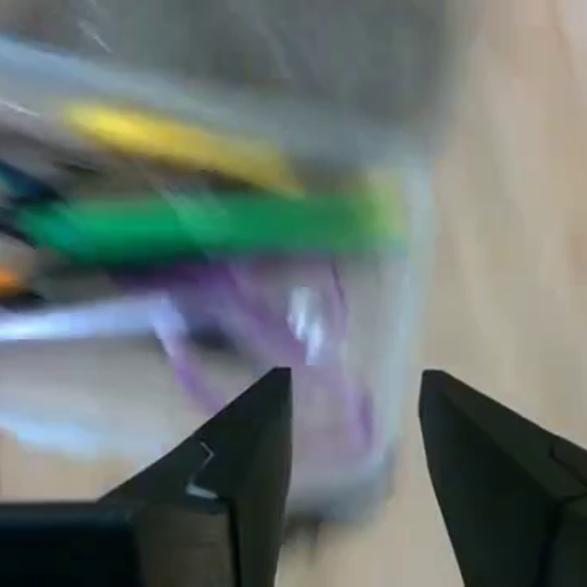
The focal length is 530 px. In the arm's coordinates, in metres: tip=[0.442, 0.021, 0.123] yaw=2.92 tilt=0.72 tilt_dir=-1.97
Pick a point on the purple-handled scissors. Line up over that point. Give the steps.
Purple-handled scissors: pixel (256, 326)
Going straight down, the gripper lands at: (293, 442)
Gap right in the image: about -0.017 m
Gap up in the image: about 0.046 m
Image right, in the arm's axes = (cos(yaw), sin(yaw)) = (cos(2.92), sin(2.92)) = (-0.976, 0.220)
Image up, in the arm's axes = (-sin(yaw), cos(yaw)) = (-0.220, -0.976)
Move = gap right * image right + gap up * image up = -0.017 * (-0.976, 0.220) + 0.046 * (-0.220, -0.976) = (0.006, -0.049) m
Goal = tip + move = (0.442, 0.021) + (0.006, -0.049) = (0.448, -0.028) m
Distance to move = sqrt(0.006^2 + (-0.049)^2) = 0.049 m
Lined up before moving (within 0.02 m)? 0.049 >= 0.02, so no
